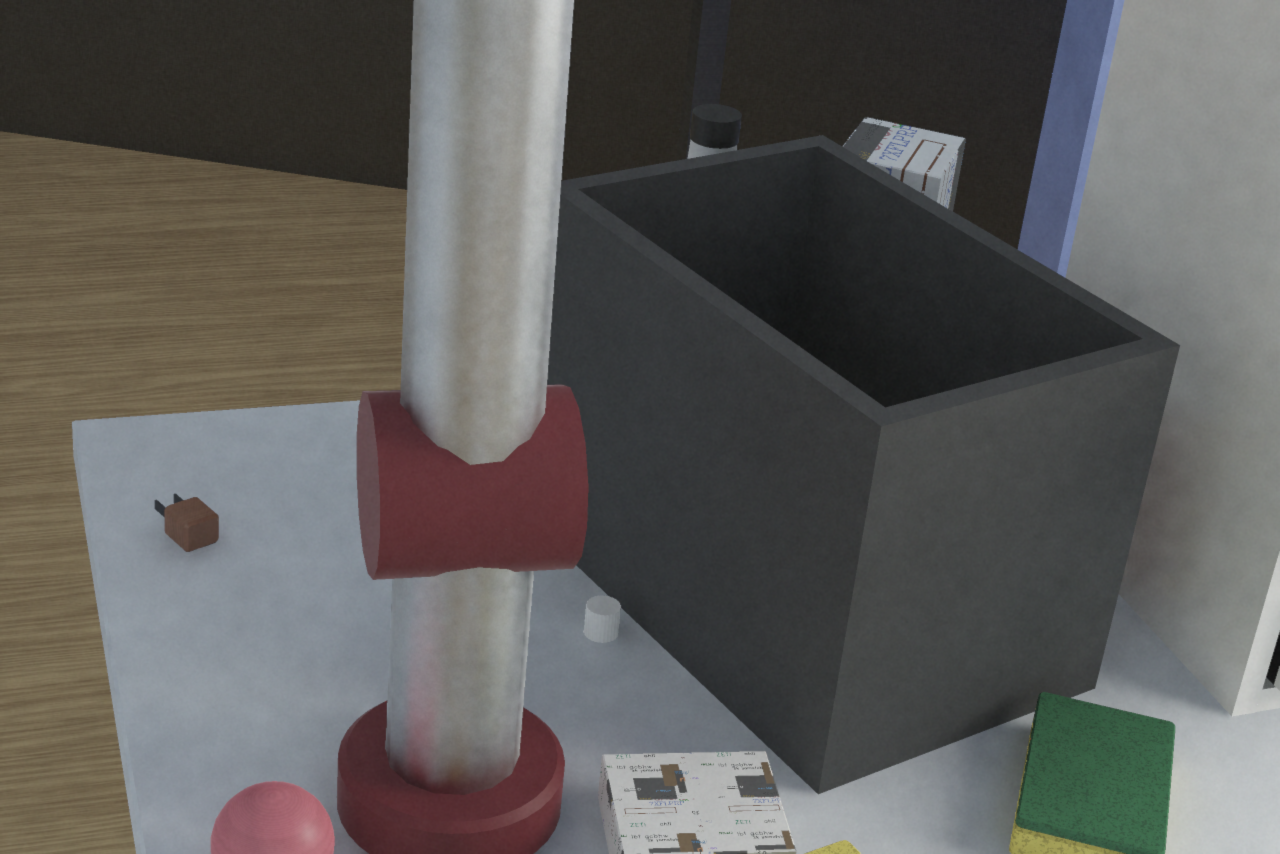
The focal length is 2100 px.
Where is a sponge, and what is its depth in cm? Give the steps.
Position in the image: (1094, 781)
Opposite edges: (1023, 771), (1169, 798)
Span in the image = √((1169 − 1023)² + (798 − 771)²) = 148 px
Physical span ≈ 7.5 cm
Distance = focal length × physical span ÷ span in the image = 2100 × 7.5 ÷ 148 = 106.4 cm
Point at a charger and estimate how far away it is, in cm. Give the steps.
Position in the image: (189, 522)
Opposite edges: (181, 498), (198, 547)
Span in the image = √((198 − 181)² + (547 − 498)²) = 52 px
Physical span ≈ 3.2 cm
Distance = focal length × physical span ÷ span in the image = 2100 × 3.2 ÷ 52 = 129.2 cm
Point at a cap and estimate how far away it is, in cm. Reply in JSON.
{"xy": [602, 619], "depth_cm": 117.5}
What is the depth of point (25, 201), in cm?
370.5
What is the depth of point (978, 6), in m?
3.58
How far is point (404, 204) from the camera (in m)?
3.84
